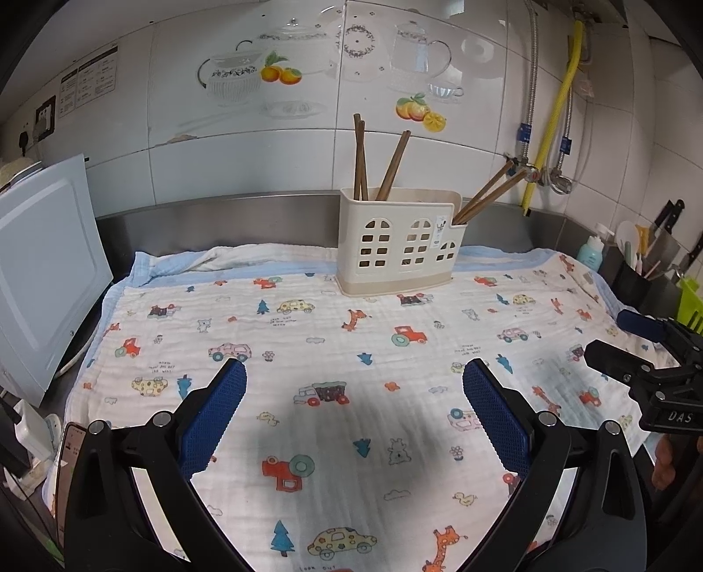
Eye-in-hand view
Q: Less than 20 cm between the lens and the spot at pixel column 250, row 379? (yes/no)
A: no
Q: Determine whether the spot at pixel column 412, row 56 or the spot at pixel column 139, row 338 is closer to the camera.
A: the spot at pixel column 139, row 338
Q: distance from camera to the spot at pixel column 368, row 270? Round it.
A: 37 cm
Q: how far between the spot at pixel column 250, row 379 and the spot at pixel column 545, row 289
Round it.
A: 53 cm
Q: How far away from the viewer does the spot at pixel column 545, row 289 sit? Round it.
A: 44 cm
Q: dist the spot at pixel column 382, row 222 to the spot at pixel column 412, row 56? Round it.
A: 32 cm
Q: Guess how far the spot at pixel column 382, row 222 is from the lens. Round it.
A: 33 cm
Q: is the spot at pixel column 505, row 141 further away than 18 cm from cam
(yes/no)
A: yes
